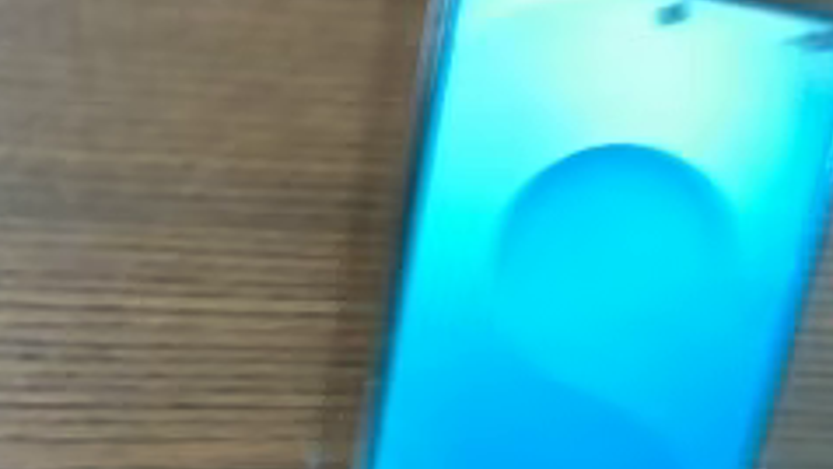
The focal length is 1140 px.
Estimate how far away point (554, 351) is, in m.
0.188
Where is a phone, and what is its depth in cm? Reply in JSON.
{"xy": [642, 106], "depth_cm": 17.7}
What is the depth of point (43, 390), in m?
0.179
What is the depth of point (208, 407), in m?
0.186
